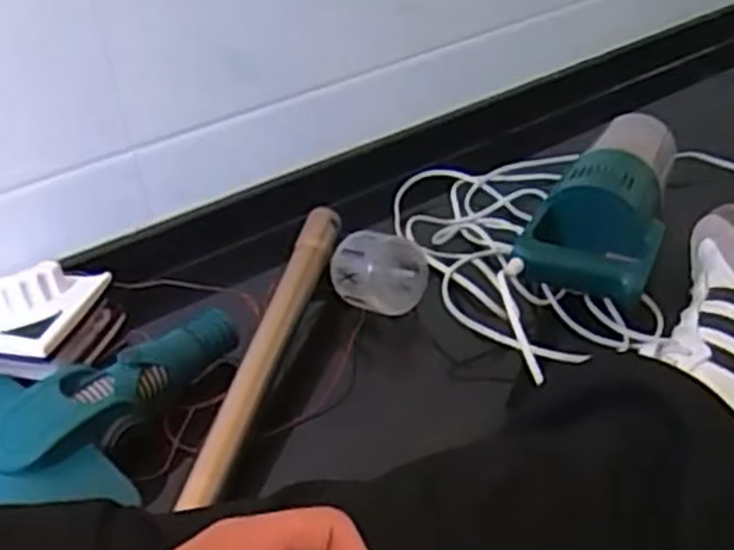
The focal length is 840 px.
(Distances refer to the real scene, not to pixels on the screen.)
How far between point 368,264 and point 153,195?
9.60 inches

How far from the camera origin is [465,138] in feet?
3.398

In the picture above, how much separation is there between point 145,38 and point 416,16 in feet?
1.045

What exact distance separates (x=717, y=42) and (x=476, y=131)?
52.9 centimetres

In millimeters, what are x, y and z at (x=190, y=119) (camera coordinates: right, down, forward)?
(-175, -153, 834)

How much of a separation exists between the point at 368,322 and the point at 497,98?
1.390 ft

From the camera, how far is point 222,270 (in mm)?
896

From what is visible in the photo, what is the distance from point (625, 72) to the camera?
3.933 feet

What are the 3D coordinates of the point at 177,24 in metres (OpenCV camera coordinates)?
(-0.175, -0.231, 0.777)

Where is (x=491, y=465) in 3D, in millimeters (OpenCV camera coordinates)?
(72, 109, 486)

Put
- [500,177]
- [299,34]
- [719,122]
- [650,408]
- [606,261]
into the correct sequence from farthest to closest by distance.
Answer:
[719,122]
[500,177]
[299,34]
[606,261]
[650,408]

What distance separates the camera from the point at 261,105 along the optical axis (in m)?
0.876

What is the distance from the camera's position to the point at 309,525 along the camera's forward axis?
12.17 inches

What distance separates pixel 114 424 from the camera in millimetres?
605

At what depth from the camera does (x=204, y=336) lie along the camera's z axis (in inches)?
27.30

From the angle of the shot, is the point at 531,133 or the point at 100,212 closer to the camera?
the point at 100,212

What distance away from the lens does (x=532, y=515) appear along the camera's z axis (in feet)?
1.516

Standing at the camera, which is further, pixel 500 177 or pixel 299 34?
pixel 500 177

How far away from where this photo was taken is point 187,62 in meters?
0.802

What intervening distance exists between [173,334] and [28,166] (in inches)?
8.64

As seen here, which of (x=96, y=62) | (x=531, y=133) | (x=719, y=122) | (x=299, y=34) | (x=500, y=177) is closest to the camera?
(x=96, y=62)

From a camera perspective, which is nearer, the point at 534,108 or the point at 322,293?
the point at 322,293

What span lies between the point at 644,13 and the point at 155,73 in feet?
2.452
